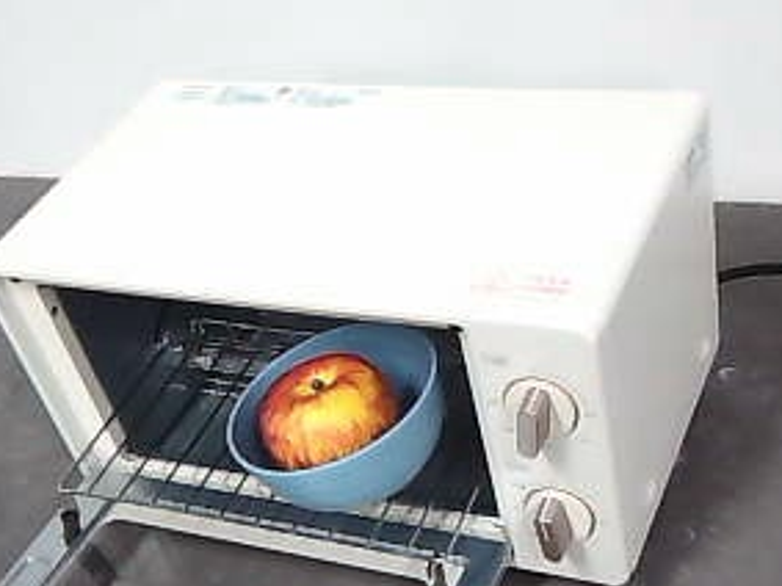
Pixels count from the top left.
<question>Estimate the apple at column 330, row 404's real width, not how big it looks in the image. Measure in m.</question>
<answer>0.071</answer>
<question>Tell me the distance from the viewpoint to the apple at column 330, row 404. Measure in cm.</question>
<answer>63.7</answer>
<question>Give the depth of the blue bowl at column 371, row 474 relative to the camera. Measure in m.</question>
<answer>0.627</answer>
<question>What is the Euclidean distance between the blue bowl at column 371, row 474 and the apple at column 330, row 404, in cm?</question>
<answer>4.2</answer>
